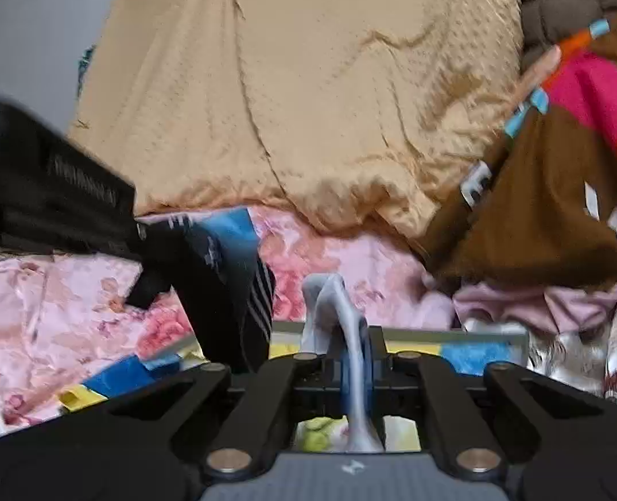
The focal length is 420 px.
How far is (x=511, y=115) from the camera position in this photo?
528 mm

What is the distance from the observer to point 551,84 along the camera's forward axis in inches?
15.02

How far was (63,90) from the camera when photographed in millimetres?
1236

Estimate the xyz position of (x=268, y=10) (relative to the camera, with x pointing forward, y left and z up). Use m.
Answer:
(0.928, 0.113, 0.588)

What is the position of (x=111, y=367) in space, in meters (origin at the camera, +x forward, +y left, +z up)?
(0.386, 0.201, -0.118)

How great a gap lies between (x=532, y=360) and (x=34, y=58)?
5.742 ft

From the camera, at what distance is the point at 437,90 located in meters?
0.668

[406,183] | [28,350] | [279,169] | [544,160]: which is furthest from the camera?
[279,169]

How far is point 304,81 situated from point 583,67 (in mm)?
634

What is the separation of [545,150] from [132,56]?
1105 mm

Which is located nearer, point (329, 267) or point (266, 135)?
point (329, 267)

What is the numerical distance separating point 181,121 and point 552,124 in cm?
73.4

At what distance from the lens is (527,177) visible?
0.382m

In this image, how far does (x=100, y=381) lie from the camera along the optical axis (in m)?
0.367

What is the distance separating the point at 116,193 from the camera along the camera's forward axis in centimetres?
16.6

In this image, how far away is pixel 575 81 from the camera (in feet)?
1.127

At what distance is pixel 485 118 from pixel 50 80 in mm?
1445

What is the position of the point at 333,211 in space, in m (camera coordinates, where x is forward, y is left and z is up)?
(0.607, -0.035, 0.056)

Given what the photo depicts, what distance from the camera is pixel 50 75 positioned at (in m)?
1.239

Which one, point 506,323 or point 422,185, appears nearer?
point 506,323

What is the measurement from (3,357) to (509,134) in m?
0.705

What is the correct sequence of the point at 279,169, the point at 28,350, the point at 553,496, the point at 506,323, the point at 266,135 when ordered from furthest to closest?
the point at 266,135, the point at 279,169, the point at 28,350, the point at 506,323, the point at 553,496

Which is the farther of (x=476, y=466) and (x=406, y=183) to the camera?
(x=406, y=183)
